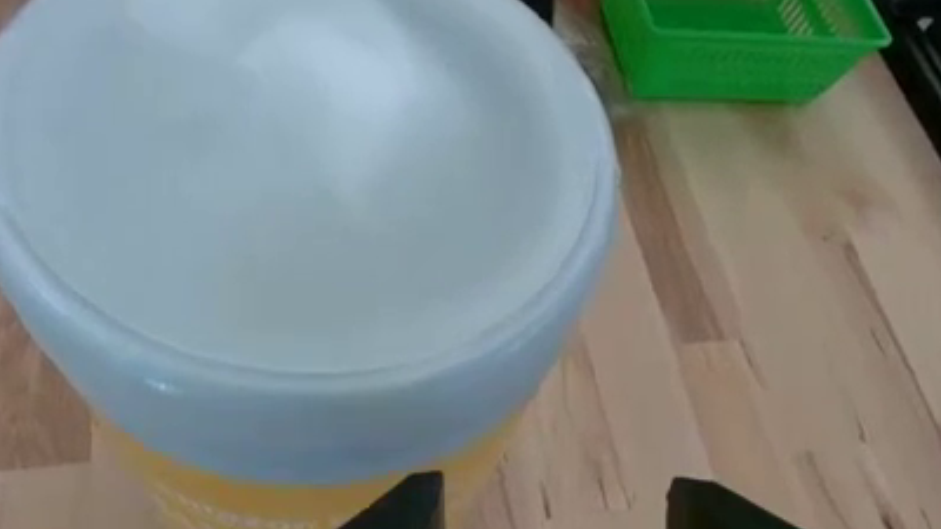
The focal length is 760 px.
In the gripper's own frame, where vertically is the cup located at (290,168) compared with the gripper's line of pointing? up 0.043 metres
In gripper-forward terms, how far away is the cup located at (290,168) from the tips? 0.029 metres
